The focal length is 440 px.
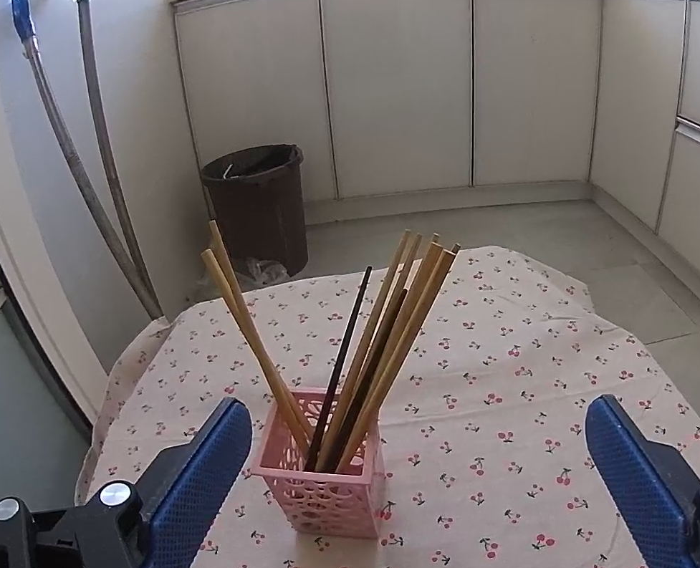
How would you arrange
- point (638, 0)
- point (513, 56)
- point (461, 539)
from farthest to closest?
point (513, 56) → point (638, 0) → point (461, 539)

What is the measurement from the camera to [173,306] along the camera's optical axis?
38.55 inches

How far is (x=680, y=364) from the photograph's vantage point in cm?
68.6

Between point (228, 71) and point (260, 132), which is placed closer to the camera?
point (228, 71)

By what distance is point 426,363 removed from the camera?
0.449 m

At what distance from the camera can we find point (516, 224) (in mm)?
1231

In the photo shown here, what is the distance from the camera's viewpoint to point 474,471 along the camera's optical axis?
0.340 metres

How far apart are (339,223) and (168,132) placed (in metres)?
0.583

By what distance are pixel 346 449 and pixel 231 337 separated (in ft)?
0.975

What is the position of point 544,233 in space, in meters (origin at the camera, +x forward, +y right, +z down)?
(1.179, 0.554, -0.146)

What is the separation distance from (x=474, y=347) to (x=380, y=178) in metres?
0.892

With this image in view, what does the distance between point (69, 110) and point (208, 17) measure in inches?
22.89

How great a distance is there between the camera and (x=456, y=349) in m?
0.459

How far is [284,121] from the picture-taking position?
1.155m

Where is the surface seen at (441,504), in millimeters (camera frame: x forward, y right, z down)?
(321, 69, 179)

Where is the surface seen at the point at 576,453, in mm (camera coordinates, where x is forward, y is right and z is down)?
(333, 195, 153)

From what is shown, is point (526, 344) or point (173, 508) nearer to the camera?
point (173, 508)

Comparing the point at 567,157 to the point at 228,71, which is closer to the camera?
the point at 228,71

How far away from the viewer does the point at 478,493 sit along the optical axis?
12.67 inches

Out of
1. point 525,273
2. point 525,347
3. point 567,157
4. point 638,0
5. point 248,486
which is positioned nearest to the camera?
point 248,486

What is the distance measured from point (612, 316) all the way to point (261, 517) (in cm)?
83.3

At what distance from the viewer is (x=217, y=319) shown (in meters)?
0.575

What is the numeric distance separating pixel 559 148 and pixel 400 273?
118.3 cm
